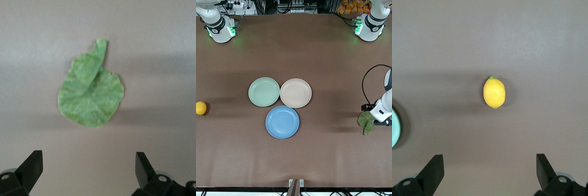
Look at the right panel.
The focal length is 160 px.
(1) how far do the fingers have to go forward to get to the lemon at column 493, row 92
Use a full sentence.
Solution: The forward offset of the lemon at column 493, row 92 from the gripper's fingertips along the gripper's pointing direction is 26.5 cm.
